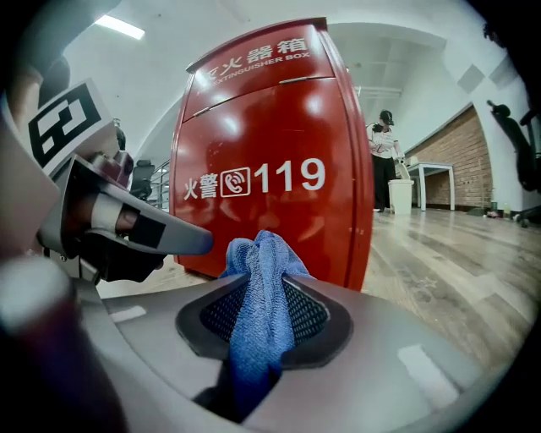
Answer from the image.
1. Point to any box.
(x=271, y=127)
